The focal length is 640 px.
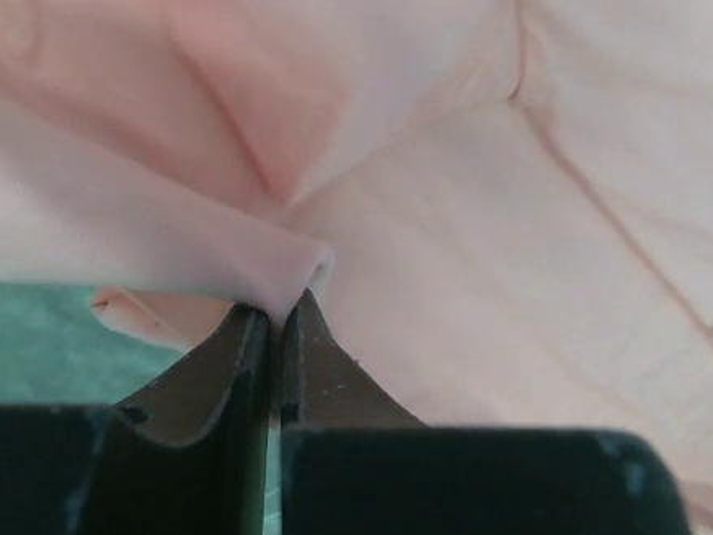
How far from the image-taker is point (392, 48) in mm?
219

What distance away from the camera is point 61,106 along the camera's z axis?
198 millimetres

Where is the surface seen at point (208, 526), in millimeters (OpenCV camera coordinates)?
(-13, 23, 58)

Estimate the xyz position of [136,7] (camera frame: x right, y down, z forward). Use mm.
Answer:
(-71, -83, 194)

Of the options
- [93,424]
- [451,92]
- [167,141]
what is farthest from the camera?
[451,92]

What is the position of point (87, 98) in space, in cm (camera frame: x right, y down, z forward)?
(-8.9, -5.6, 20.1)

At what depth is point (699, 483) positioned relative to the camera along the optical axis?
1.369 ft

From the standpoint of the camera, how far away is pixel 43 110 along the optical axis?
19.6 centimetres

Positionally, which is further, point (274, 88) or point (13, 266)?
point (274, 88)

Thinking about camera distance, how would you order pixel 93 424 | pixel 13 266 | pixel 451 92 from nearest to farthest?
pixel 93 424, pixel 13 266, pixel 451 92

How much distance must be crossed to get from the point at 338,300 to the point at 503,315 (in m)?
0.081

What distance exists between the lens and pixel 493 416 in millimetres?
340

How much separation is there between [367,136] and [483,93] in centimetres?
4.9

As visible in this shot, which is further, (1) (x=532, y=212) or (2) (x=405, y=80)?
(1) (x=532, y=212)

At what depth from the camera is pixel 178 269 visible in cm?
16.1

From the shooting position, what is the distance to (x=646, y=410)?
367 mm

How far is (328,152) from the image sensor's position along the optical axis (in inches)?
8.91

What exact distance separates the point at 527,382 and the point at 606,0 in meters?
0.184

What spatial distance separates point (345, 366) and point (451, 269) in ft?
0.625

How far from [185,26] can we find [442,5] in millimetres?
89

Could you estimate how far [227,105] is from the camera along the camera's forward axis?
0.215 m

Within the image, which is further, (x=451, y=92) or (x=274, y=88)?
(x=451, y=92)

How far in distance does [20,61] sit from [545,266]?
22.7 cm
